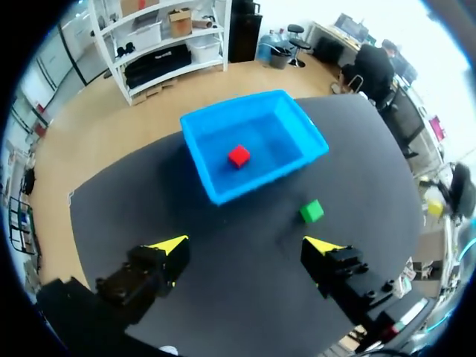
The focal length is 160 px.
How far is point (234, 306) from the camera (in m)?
0.218
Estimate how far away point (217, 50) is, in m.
1.172
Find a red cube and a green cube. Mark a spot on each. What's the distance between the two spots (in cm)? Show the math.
Red cube: at (239, 156), depth: about 27.1 cm
Green cube: at (311, 212), depth: about 25.9 cm
Offset in the image plane: about 16.2 cm
Depth offset = 27.1 - 25.9 = 1.2 cm
Straight-line distance = sqrt(offset in the image plane^2 + depth offset^2) = sqrt(16.2^2 + 1.2^2) = 16.2 cm
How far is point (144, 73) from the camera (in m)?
1.007
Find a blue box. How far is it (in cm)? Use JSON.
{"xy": [265, 122], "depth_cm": 33.9}
